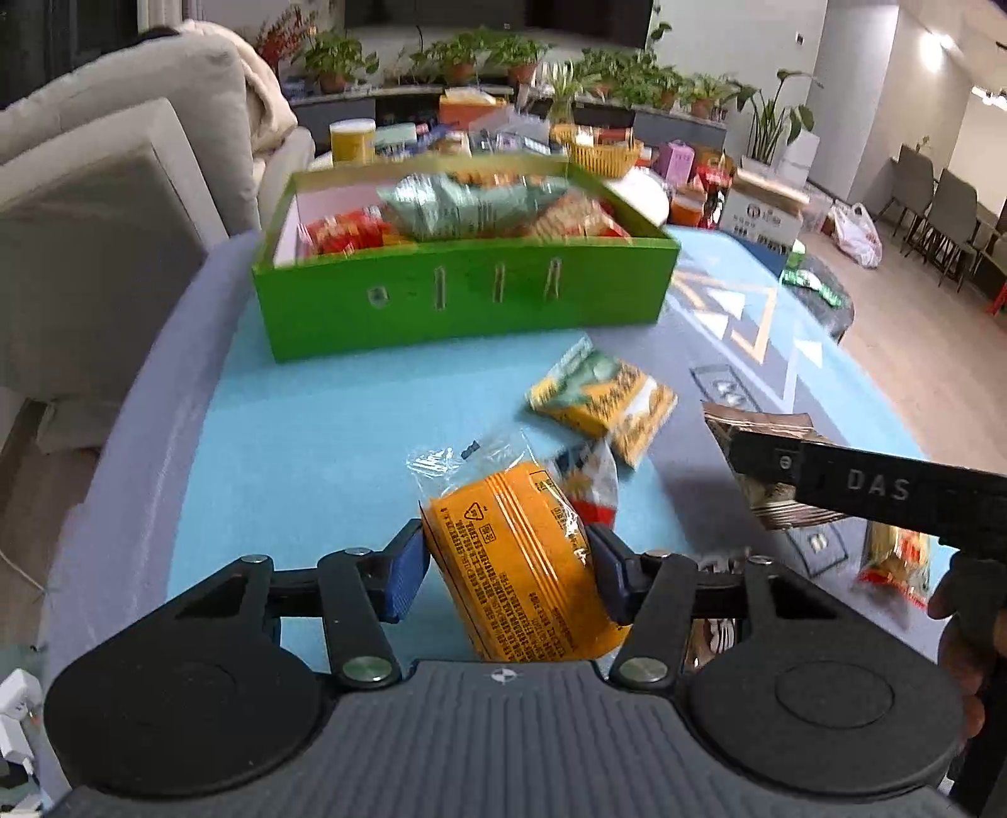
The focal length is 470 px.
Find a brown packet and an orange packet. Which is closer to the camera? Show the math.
Brown packet: pixel (774, 504), depth ≈ 17.1 cm
Orange packet: pixel (508, 543), depth ≈ 13.2 cm
Depths: 13.2 < 17.1
Closer: orange packet
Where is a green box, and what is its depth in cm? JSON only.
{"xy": [410, 294], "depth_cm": 27.3}
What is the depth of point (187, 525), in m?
0.192
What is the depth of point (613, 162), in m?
0.866
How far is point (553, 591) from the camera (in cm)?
12.4
